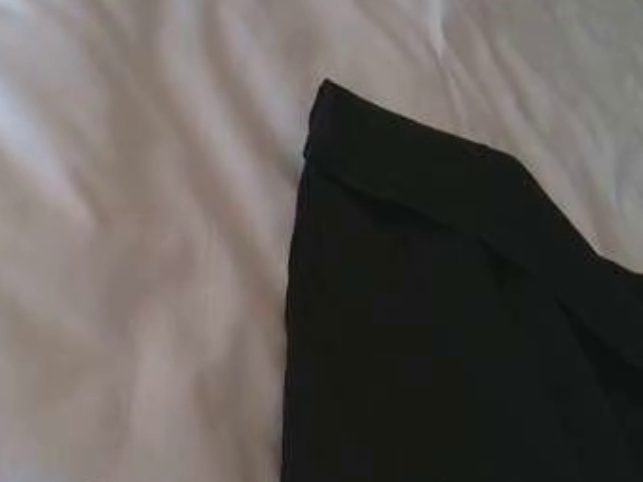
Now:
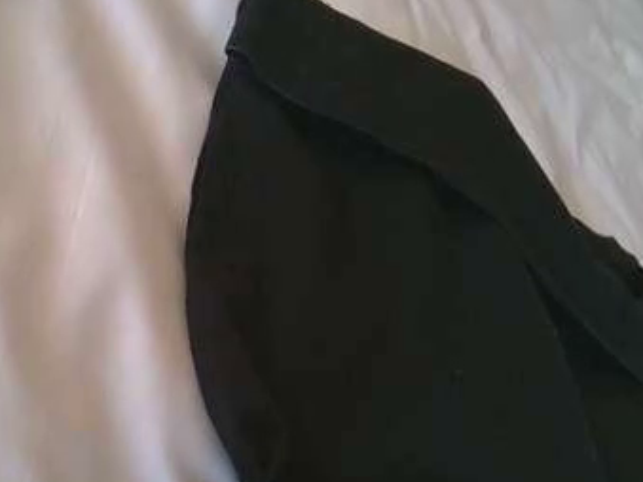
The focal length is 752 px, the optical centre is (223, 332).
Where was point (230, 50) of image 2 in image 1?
[306, 155]
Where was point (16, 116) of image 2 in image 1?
[156, 231]
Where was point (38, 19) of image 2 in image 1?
[163, 153]
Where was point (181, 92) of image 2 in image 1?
[270, 192]
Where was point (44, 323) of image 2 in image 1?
[190, 382]
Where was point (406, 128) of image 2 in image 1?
[452, 202]
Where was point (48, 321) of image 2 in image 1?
[193, 380]
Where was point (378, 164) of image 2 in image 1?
[430, 234]
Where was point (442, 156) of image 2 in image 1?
[485, 223]
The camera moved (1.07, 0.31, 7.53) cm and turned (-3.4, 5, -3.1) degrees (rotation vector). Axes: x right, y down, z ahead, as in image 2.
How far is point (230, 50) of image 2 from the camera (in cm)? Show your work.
Same point in image 1: (306, 155)
Lens distortion: small
Corrected for the turn = (306, 155) rotated by (3.4, -5, 3.1) degrees = (252, 112)
Disparity in y = 112 - 50 = 62 px
Pixels from centre = 112 - 332 = -220 px
Depth = (focal length * move down - pixels from centre * move ahead) / disparity = (752 * 0.31 - (-220) * 7.53) / 62 = (233.12 - (-1656.6)) / 62 = 1889.72 / 62 = 30.5 cm
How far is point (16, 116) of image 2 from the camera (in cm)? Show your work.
Same point in image 1: (156, 231)
Lens distortion: small
Corrected for the turn = (156, 231) rotated by (3.4, -5, 3.1) degrees = (95, 178)
Disparity in x = 95 - 16 = 79 px
Pixels from centre = 95 - 223 = -128 px
Depth = (focal length * move right - pixels from centre * move ahead) / disparity = (752 * 1.07 - (-128) * 7.53) / 79 = (804.64 - (-963.84)) / 79 = 1768.48 / 79 = 22.4 cm
